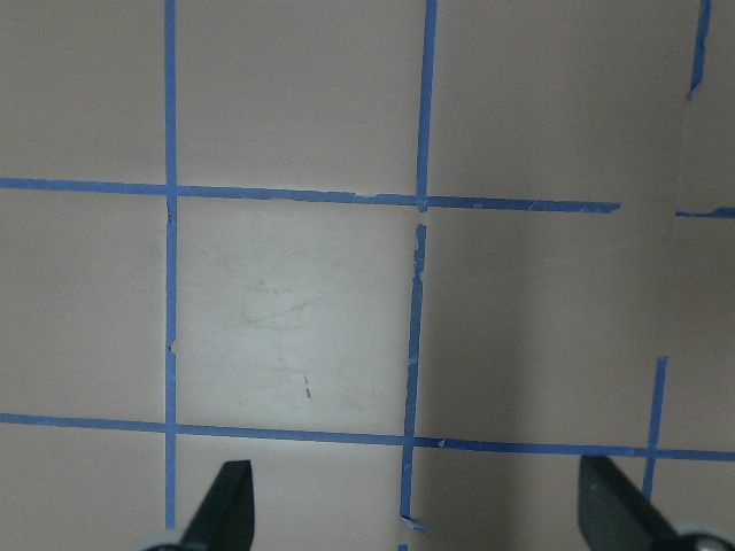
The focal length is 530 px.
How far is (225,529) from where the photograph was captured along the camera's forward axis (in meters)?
0.119

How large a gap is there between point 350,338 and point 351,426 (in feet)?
0.292

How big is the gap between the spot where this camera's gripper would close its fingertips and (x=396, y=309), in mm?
350

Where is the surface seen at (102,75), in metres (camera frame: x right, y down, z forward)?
(-0.242, -0.184, 0.481)

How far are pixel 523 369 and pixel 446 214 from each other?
0.552 ft

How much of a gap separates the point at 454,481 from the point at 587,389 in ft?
0.523

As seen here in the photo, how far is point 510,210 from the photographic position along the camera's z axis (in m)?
0.498

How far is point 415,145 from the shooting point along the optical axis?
0.490m

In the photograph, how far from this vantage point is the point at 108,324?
1.672ft

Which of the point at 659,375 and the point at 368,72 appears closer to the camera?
the point at 368,72

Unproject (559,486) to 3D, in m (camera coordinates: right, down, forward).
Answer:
(0.189, 0.209, 0.533)

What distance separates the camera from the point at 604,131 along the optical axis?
0.489m

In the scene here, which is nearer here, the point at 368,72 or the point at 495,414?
the point at 368,72

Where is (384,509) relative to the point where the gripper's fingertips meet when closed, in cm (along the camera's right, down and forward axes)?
(0.1, 17.5, 37.4)

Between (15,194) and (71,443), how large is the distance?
246 millimetres

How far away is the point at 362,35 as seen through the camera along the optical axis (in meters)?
0.478

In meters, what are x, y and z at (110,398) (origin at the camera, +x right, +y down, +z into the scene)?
(-0.253, 0.118, 0.519)

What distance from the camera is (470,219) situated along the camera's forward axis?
19.63 inches

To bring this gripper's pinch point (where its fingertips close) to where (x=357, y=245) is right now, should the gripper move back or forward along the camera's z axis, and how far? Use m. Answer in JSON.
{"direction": "forward", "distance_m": 0.341}

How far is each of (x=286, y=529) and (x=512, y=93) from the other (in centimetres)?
47.6

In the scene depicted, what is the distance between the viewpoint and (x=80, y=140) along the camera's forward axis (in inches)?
19.23

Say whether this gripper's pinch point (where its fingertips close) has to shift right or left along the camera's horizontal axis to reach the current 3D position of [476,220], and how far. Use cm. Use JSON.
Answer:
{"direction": "right", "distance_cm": 8.6}

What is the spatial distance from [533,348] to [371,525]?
9.45 inches

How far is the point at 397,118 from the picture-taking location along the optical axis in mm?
487
